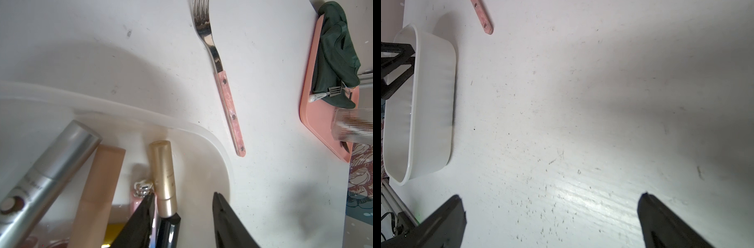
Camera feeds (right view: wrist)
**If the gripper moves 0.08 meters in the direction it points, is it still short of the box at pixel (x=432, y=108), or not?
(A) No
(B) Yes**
B

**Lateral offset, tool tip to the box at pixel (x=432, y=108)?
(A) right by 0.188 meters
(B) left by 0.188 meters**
B

